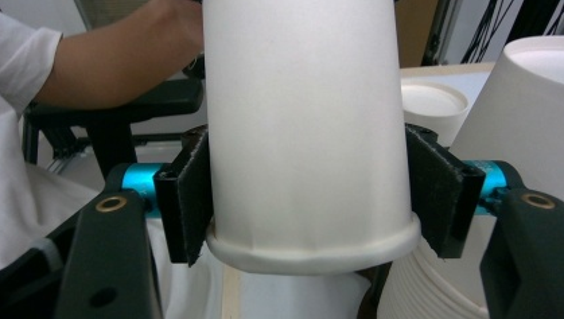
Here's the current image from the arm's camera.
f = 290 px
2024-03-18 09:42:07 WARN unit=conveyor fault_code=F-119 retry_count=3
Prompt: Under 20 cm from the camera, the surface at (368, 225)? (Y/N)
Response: Y.

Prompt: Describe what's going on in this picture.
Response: A two-fingered gripper with dark pads holds an upside-down white cup, with more white cups around it and a person's arm on the left.

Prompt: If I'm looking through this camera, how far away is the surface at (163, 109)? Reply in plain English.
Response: The camera is 38.4 cm from the surface at (163, 109).

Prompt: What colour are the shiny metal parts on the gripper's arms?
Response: Bright blue

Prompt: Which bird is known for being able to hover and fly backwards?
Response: The hummingbird is known for hovering and flying backwards.

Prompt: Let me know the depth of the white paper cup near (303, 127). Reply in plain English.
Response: 7.5 cm, roughly.

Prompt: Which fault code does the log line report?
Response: The log line reports fault code F-119.

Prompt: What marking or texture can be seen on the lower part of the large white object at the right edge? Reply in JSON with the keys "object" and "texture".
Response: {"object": "large white object at the right edge", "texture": "closely stacked horizontal ridges"}

